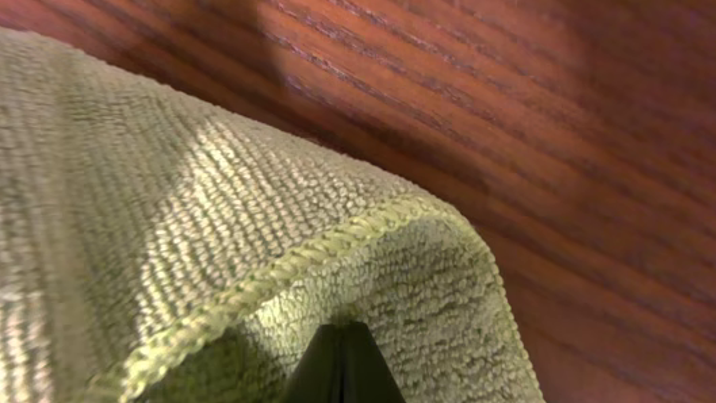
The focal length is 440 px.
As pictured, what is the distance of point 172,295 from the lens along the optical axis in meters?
0.060

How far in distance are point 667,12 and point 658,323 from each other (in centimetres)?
6.7

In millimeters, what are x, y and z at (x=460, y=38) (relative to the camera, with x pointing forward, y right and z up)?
(94, 22, 35)

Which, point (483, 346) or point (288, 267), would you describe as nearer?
point (288, 267)

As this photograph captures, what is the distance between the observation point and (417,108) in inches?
3.76

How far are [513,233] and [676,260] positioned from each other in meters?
0.036

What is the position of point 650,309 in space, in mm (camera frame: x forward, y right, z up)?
(99, 64, -24)

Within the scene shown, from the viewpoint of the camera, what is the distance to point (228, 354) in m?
0.091

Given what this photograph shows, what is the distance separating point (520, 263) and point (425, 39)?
2.08 inches

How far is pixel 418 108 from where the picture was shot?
95 millimetres

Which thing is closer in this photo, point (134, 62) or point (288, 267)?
point (288, 267)

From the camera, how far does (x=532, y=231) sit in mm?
98

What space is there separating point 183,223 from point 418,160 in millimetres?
52

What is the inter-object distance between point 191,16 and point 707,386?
14.0cm

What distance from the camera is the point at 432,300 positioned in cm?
9.3

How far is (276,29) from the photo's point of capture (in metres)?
0.094

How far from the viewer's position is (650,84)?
9.5 cm

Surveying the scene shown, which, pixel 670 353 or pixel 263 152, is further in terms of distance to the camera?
pixel 670 353

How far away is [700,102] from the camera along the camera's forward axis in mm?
95

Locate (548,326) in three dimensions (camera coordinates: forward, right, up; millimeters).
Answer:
(99, 42, -28)

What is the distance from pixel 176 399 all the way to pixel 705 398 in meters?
0.115
